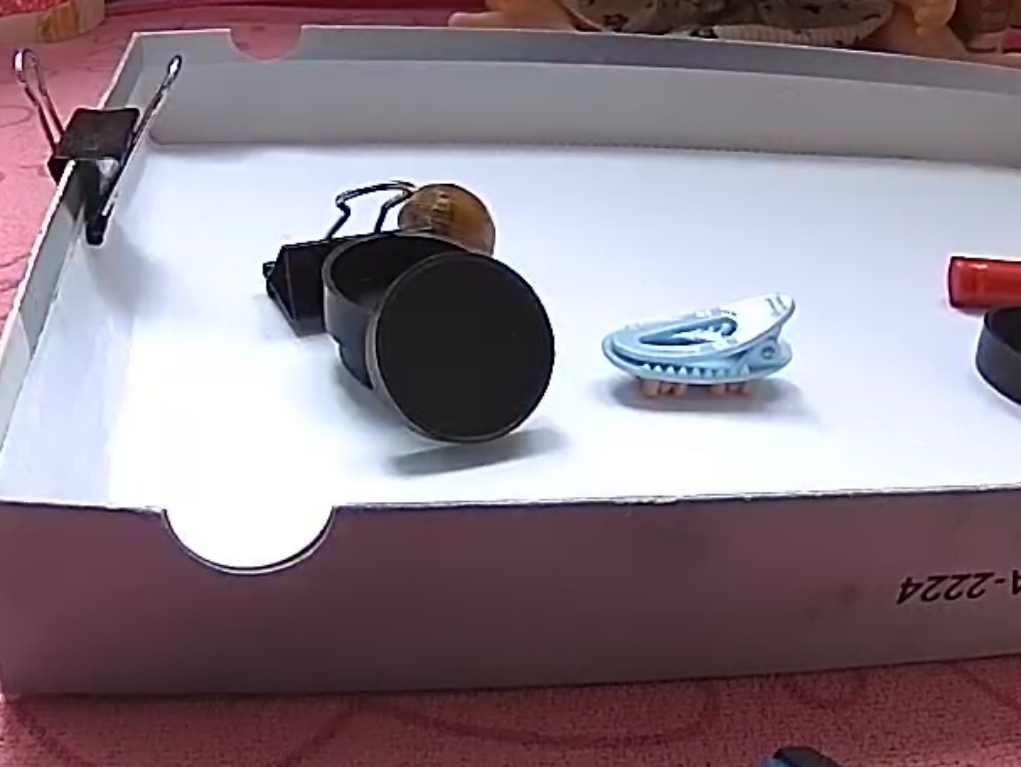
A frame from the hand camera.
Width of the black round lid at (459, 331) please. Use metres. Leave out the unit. 0.033
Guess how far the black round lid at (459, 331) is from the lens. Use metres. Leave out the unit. 0.218
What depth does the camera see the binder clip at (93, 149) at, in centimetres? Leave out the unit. 25.5
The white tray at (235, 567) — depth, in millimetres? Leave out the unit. 158
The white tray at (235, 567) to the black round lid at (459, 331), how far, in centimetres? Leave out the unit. 7.8
